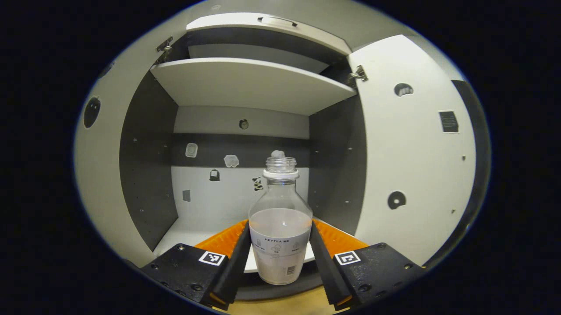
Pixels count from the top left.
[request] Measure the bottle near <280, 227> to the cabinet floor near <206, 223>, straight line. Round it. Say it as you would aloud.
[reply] forty-one centimetres
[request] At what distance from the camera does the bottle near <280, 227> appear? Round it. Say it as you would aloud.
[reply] ten centimetres
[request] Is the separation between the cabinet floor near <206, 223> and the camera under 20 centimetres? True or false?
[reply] false
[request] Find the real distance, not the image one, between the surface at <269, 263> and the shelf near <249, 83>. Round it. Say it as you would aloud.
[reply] thirty-seven centimetres
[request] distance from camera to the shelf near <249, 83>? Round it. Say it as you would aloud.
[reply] twenty-eight centimetres
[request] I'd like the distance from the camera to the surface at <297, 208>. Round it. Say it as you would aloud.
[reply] eleven centimetres
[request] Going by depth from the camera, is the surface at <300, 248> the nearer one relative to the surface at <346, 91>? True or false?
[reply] true
